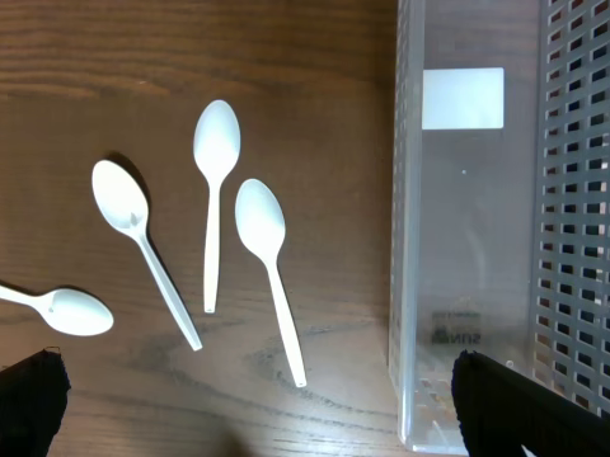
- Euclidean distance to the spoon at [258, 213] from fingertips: 234 mm
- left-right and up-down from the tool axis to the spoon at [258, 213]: 3 mm to the right; 60 mm down
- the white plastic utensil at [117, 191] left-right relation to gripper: left
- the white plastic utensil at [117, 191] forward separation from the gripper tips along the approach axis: 234 mm
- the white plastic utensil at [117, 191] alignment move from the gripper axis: 108 mm to the left; 44 mm down
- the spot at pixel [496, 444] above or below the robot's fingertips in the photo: below
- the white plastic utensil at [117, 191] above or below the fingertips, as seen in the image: above
